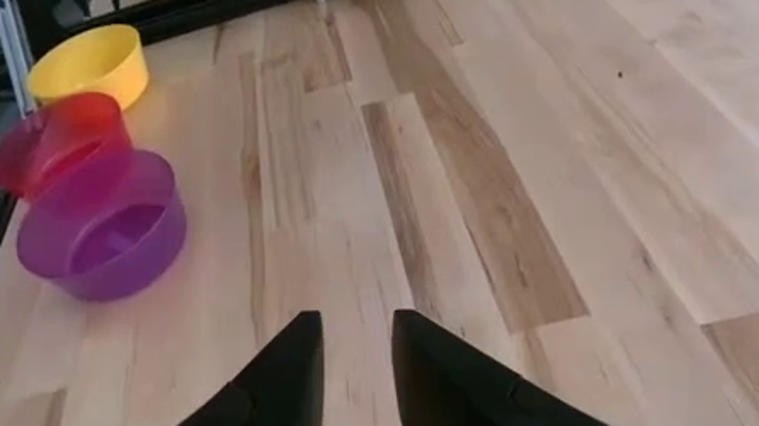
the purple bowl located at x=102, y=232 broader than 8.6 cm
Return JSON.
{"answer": true}

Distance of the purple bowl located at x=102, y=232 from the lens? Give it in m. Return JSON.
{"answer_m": 0.436}

